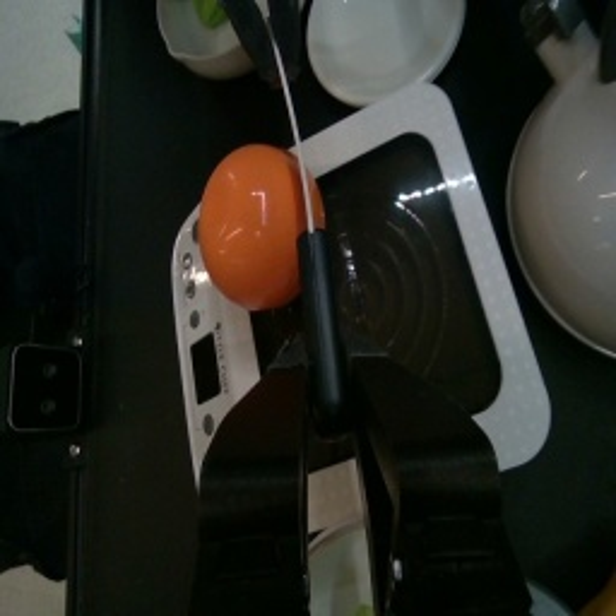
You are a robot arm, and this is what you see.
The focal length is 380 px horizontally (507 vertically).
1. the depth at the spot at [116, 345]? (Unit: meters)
Approximately 0.277 m.
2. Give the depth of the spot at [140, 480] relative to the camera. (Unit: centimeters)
Approximately 24.9 cm.
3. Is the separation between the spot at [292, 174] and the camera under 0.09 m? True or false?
False.
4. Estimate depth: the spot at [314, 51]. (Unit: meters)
Approximately 0.254 m.
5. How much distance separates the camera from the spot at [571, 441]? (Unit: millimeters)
Approximately 184 mm.
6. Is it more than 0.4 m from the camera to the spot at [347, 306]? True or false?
False.
